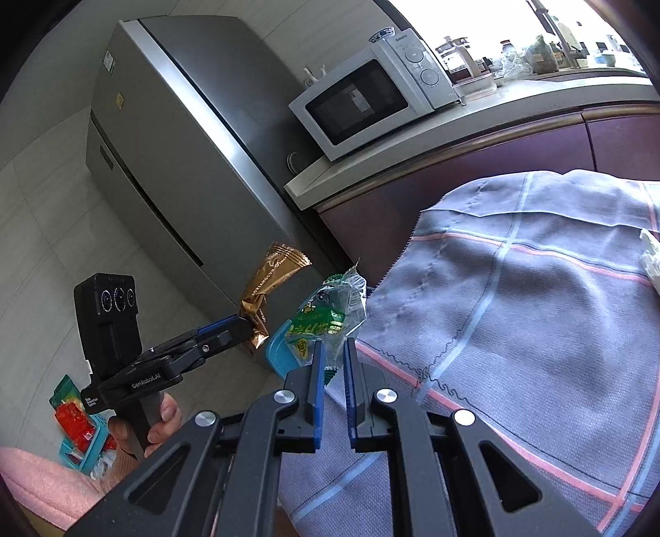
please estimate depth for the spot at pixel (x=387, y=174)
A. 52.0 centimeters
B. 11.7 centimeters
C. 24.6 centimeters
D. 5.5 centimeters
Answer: A
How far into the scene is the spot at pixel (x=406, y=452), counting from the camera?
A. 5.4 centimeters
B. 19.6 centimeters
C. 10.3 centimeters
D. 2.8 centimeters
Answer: A
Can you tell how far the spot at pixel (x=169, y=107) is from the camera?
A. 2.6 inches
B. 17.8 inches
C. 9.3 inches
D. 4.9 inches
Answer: B
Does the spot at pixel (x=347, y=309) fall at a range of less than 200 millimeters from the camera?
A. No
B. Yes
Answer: B
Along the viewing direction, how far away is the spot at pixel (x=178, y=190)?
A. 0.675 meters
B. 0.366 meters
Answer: A
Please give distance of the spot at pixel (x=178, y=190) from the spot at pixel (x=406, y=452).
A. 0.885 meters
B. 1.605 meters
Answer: A
